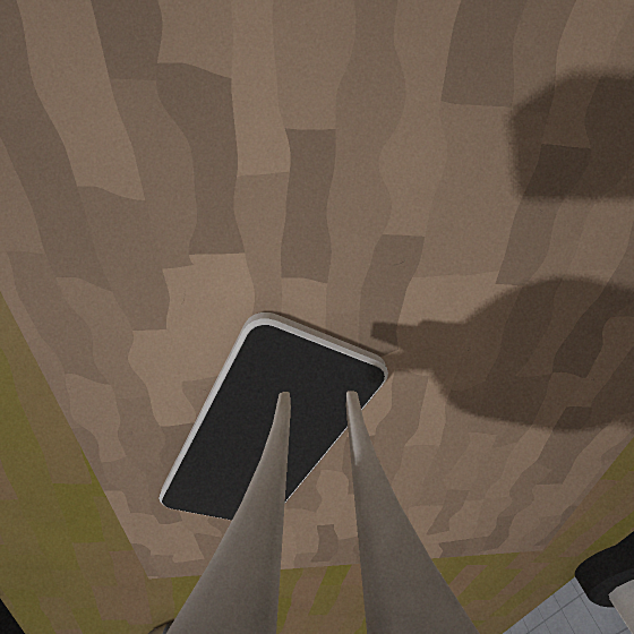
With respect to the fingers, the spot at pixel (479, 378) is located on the right.
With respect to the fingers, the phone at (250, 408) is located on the left.
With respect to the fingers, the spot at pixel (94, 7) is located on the left.
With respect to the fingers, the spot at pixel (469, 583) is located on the right.
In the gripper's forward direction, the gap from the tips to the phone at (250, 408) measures 4 centimetres.
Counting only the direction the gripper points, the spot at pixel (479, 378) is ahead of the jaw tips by 5 centimetres.
